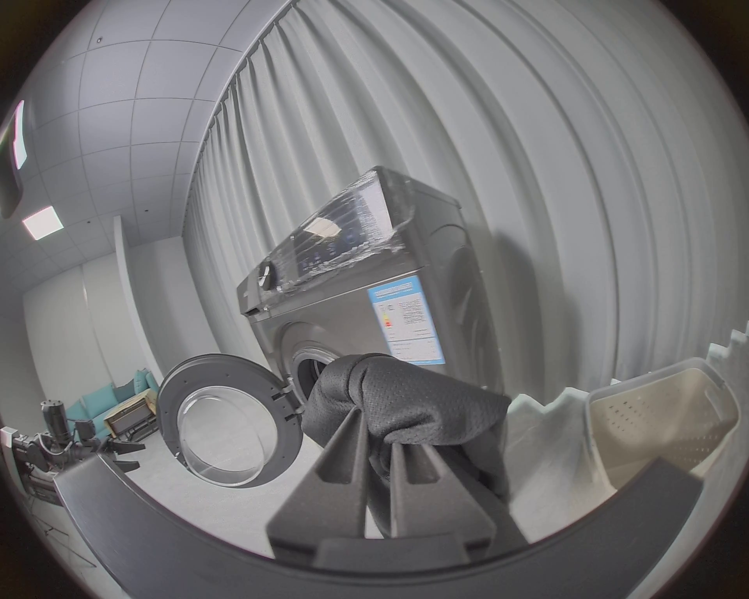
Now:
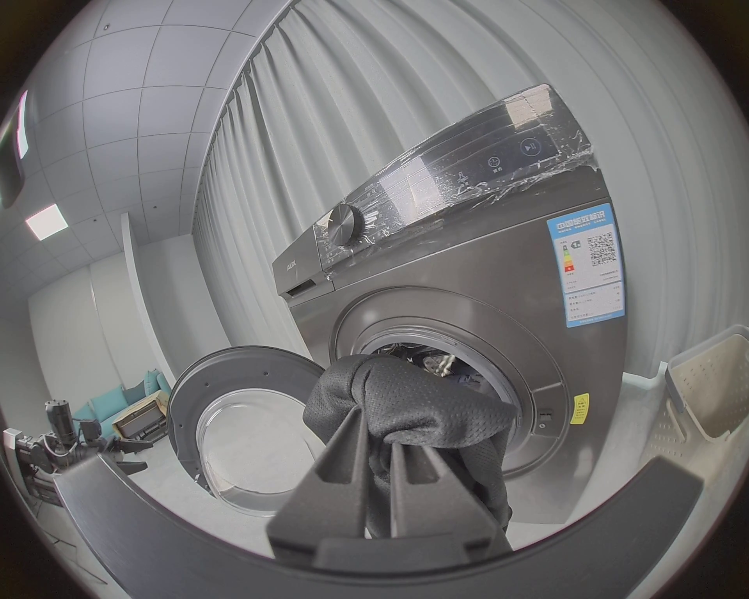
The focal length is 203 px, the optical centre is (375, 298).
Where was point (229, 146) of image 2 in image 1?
[216, 157]
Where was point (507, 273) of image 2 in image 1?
[351, 322]
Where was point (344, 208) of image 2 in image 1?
[265, 265]
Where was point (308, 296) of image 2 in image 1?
[257, 319]
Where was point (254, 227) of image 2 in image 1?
[237, 238]
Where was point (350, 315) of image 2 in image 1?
[283, 335]
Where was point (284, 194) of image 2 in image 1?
[261, 209]
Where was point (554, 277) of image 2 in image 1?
[378, 330]
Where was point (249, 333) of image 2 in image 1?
[235, 335]
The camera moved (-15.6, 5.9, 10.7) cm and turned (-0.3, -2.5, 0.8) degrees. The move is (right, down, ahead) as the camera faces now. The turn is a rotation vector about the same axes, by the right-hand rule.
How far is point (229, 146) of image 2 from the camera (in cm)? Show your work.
In image 1: (216, 157)
Lens distortion: too large to triangulate
Estimated depth ≈ 141.0 cm
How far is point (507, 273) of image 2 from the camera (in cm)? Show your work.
In image 1: (351, 322)
Lens distortion: too large to triangulate
Estimated depth ≈ 18.4 cm
